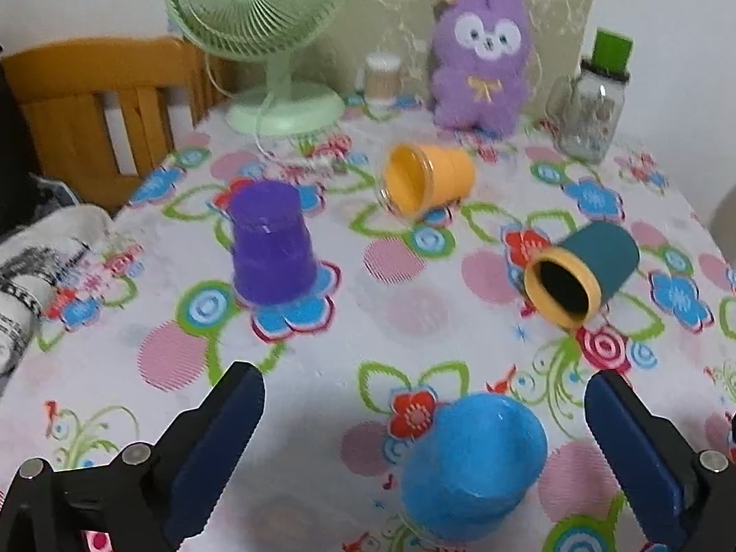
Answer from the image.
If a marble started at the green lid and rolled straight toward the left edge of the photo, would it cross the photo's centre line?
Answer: yes
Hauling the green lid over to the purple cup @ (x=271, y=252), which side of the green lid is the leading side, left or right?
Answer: left
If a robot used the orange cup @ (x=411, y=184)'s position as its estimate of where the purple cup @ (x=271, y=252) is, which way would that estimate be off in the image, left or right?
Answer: right
